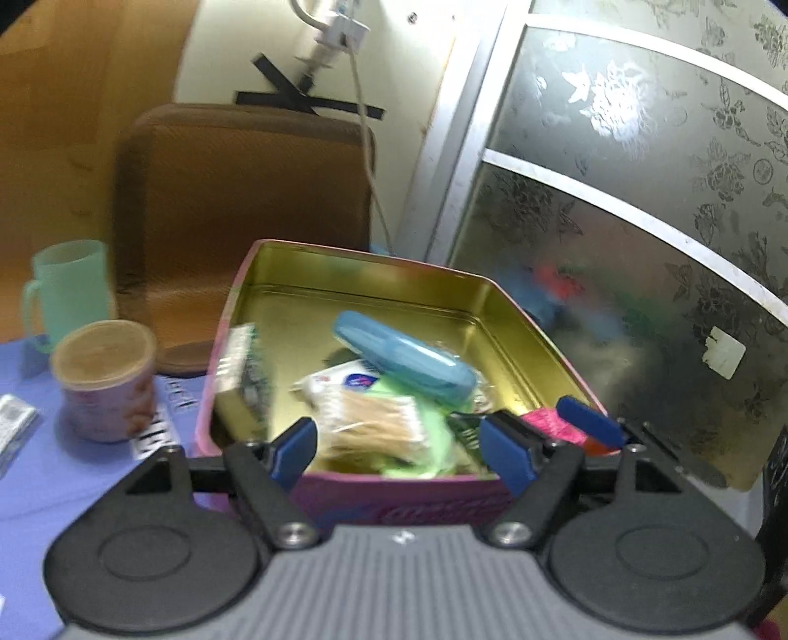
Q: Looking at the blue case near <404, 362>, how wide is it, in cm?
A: around 3.9 centimeters
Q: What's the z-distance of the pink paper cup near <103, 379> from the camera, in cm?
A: around 17.4 centimeters
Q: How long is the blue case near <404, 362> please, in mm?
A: around 142 millimeters
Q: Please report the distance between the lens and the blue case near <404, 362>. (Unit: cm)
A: around 29.8 centimeters
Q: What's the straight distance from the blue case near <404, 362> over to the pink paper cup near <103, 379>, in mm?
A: around 228 millimeters
